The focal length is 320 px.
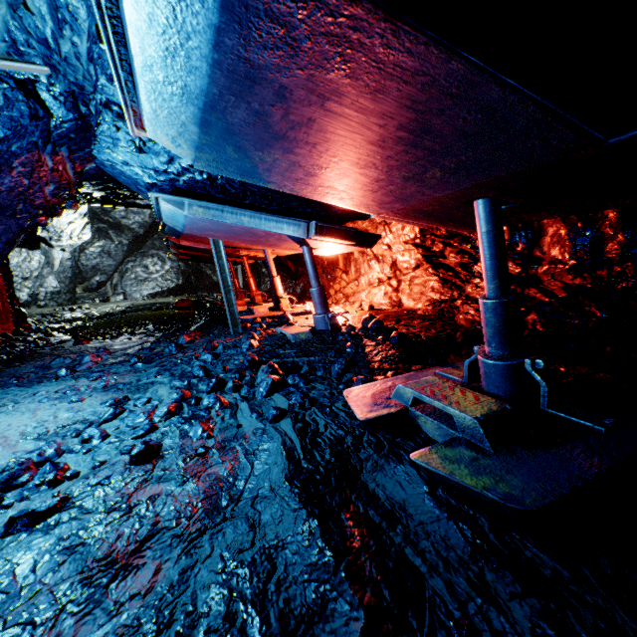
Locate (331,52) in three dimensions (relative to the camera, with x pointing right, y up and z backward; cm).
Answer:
(4, 85, -102)

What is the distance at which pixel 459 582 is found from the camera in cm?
127

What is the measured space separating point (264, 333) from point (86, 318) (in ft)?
37.2

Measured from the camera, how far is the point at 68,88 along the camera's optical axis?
378cm

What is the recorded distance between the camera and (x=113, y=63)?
4.53 ft

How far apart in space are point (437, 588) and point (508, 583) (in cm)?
27

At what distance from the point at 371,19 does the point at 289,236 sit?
11.6ft

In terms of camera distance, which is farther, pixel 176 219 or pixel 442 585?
pixel 176 219

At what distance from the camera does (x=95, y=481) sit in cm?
211

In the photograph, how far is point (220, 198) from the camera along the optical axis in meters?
3.89

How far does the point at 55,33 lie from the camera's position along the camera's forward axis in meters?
3.13

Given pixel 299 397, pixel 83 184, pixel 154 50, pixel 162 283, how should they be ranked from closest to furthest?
pixel 154 50, pixel 299 397, pixel 83 184, pixel 162 283

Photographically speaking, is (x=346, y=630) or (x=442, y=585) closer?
(x=346, y=630)

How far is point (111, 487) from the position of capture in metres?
2.05

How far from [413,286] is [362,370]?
12.0 feet

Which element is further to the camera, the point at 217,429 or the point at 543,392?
the point at 217,429

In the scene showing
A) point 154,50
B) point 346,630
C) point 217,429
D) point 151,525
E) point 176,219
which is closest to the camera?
point 346,630

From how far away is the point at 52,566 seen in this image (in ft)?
5.01

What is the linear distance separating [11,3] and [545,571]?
221 inches

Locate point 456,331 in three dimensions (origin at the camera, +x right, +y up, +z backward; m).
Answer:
(1.91, -0.19, -4.42)

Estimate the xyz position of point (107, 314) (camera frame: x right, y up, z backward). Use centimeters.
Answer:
(-880, 19, -1331)

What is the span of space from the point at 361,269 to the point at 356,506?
6.67 m

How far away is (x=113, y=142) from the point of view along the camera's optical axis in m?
3.27
